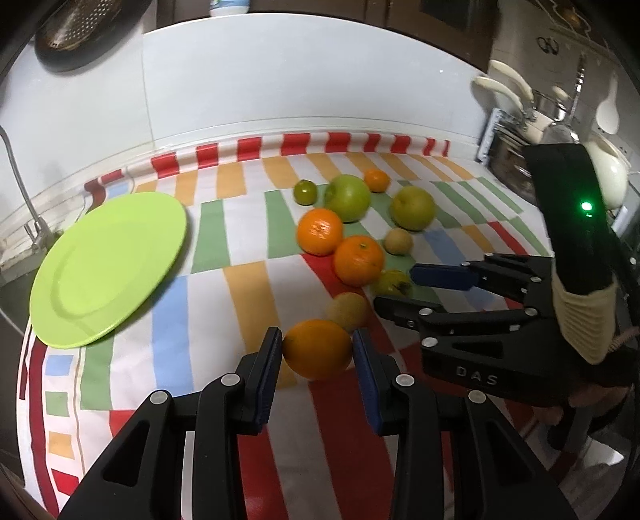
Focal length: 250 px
In this image, is the spot at pixel (233, 329) over 7 centimetres away from the camera? -> Yes
Could you check which is nearer to the camera, the spot at pixel (394, 351) or the spot at pixel (308, 298)? Answer in a sentence. -> Between the spot at pixel (394, 351) and the spot at pixel (308, 298), the lens is nearest to the spot at pixel (394, 351).
What distance separates the spot at pixel (461, 381) from the camera, in centimeters? Answer in a sentence. -> From the viewpoint of this photo, the spot at pixel (461, 381) is 8.8 centimetres away.
Which of these is closer to the viewer: the spot at pixel (379, 243) or the spot at pixel (389, 197)? Answer in a sentence. -> Of the spot at pixel (389, 197) and the spot at pixel (379, 243), the one nearer the lens is the spot at pixel (379, 243).
how far is the spot at pixel (233, 329) from the spot at pixel (461, 381) in real life
(Unit: centimeters) Answer in a sentence. -> Between the spot at pixel (461, 381) and the spot at pixel (233, 329), the distance is 14.6 centimetres.
Does the gap between the lens and the spot at pixel (189, 390) exceed 8 centimetres? -> Yes
Distance between the spot at pixel (189, 390) and the spot at pixel (308, 298) please
(Unit: centimeters) Answer in a sentence. -> A straight line from the spot at pixel (189, 390) to the spot at pixel (308, 298) would be 11.1 centimetres long.
